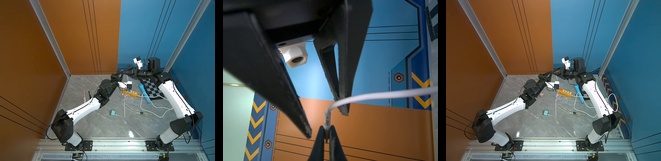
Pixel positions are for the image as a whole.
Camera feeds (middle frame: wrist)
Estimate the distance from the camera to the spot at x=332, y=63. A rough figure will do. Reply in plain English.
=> Roughly 4 inches from the viewpoint.
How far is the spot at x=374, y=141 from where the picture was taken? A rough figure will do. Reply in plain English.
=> Around 17 inches.
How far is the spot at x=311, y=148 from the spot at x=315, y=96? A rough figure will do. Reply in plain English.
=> 10 inches or so.
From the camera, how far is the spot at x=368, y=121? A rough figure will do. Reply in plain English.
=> The depth is 18 inches.
